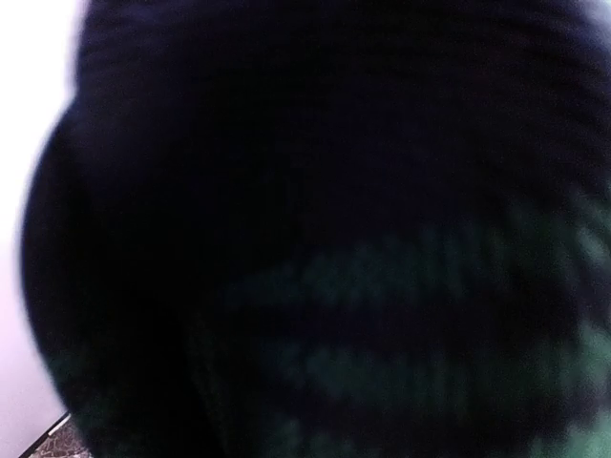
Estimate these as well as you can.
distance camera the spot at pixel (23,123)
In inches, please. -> Looks like 13.8 inches.
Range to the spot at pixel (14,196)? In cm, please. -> Estimated at 35.2 centimeters.
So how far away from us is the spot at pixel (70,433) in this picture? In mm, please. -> Looks like 361 millimeters.
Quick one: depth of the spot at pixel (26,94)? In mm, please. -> The spot at pixel (26,94) sits about 345 millimeters away.
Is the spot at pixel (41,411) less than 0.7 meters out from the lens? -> yes
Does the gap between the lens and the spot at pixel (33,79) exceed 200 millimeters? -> yes
